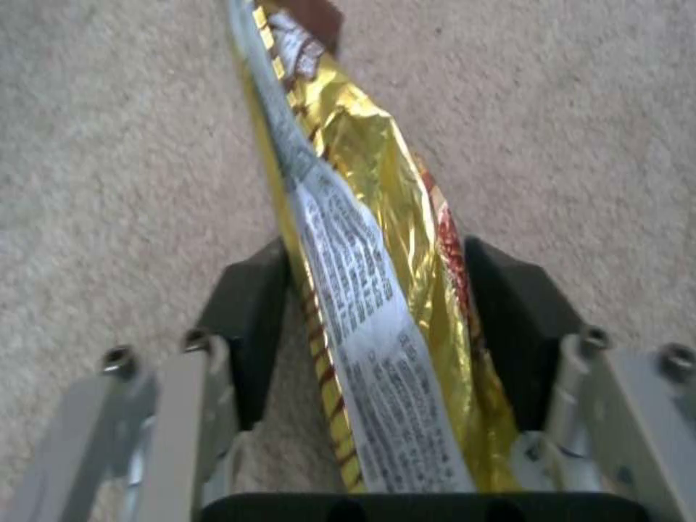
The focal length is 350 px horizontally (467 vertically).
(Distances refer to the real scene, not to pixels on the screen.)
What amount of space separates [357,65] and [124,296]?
0.363 ft

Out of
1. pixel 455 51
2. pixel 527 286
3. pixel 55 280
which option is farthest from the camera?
pixel 455 51

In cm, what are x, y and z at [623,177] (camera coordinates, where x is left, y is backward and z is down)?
(-11.3, -14.6, -2.6)

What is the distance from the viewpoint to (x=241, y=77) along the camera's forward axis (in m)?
0.139

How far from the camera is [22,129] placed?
0.132 m

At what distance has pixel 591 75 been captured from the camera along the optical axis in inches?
6.10

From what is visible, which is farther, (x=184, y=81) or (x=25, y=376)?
(x=184, y=81)

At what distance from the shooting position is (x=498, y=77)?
0.150 meters

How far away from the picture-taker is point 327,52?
13.5cm

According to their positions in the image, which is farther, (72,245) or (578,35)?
(578,35)

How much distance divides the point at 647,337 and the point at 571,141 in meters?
0.064

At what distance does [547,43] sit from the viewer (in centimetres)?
15.6

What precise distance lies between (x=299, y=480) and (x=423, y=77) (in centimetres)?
12.6

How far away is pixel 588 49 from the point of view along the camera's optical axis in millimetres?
158

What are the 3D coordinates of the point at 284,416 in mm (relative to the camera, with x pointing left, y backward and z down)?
(23, -126, 42)

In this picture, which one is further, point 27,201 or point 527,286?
point 27,201

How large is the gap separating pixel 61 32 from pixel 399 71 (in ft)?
0.444

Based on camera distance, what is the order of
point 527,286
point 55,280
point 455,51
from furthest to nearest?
point 455,51
point 55,280
point 527,286

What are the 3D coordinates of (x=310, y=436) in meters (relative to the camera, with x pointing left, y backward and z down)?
(0.014, -0.125, 0.047)

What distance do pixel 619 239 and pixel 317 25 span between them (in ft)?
0.452

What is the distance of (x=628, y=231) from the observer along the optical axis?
0.141 m

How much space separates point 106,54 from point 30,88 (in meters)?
0.029

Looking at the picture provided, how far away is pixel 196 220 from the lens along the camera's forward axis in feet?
0.436
